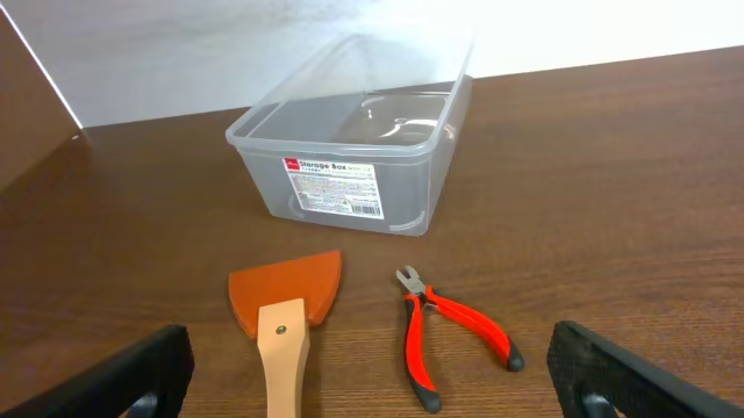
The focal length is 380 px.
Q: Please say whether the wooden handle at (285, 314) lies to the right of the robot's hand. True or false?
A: false
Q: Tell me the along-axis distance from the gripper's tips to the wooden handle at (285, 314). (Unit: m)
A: 0.143 m
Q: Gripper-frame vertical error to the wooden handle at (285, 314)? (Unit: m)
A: down 0.118 m
